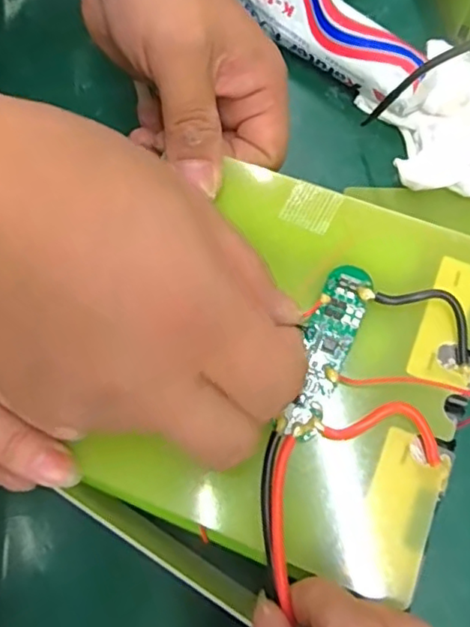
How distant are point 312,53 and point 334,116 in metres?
0.04

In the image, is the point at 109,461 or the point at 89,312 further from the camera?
the point at 109,461

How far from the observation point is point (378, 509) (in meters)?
0.20

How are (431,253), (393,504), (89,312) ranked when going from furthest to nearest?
(431,253), (393,504), (89,312)

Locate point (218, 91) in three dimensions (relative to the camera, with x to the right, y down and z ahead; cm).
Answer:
(-0.7, -9.5, 25.1)

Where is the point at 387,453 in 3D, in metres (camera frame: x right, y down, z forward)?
(0.053, 0.048, 0.210)

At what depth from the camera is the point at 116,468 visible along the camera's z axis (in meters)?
0.21

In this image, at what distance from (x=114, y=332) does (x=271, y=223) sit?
0.345 ft

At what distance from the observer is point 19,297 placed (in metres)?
0.16

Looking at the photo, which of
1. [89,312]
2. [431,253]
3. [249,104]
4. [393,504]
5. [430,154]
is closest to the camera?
[89,312]

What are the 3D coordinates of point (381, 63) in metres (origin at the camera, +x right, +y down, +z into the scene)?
(0.077, -0.133, 0.307)

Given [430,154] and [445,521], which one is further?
[430,154]

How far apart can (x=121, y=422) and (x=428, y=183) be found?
0.687ft

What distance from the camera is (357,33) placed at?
0.31m

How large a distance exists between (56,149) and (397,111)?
0.22 meters

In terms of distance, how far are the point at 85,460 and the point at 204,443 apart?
0.06 m

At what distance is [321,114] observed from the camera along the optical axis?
0.34 meters

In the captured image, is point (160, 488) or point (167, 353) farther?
point (160, 488)

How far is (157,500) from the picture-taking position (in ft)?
0.70

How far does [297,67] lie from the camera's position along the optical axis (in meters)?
0.34

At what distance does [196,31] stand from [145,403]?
0.473 feet

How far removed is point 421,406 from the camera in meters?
0.21

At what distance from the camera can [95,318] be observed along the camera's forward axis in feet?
0.50
